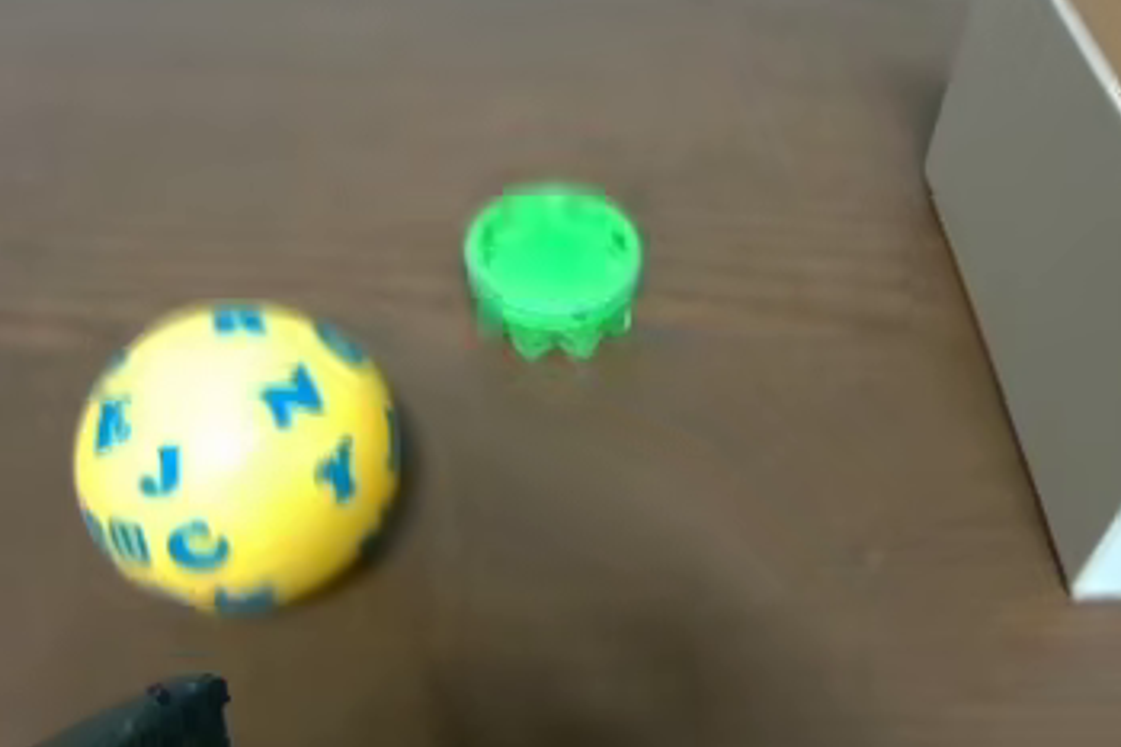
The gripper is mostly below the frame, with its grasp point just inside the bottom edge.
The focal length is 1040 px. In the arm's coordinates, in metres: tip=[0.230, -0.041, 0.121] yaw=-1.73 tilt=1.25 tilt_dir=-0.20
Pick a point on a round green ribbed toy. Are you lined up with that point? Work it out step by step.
Round green ribbed toy: at (555, 251)
Spot straight below the gripper: below the picture
Error right in the picture ≈ -0.035 m
Error up in the picture ≈ 0.198 m
Picture right, in the arm's axes = (cos(yaw), sin(yaw)) = (cos(-1.73), sin(-1.73)) = (-0.159, -0.987)
Picture up, in the arm's axes = (-sin(yaw), cos(yaw)) = (0.987, -0.159)
Move = error right × picture right + error up × picture up = -0.035 × (-0.159, -0.987) + 0.198 × (0.987, -0.159) = (0.201, 0.003) m
Target = tip + move = (0.230, -0.041) + (0.201, 0.003) = (0.431, -0.038) m
Length of the move = √(0.201² + 0.003²) = 0.201 m
Lined up (within 0.02 m)? 0.201 ≥ 0.02, so no
